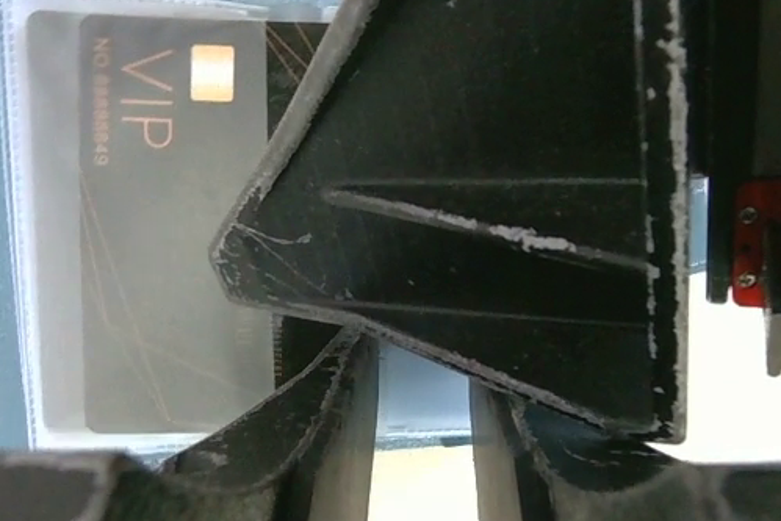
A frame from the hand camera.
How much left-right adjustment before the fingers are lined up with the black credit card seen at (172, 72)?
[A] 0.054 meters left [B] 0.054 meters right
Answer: A
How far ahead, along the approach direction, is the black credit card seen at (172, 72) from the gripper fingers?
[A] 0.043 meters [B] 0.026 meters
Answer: A
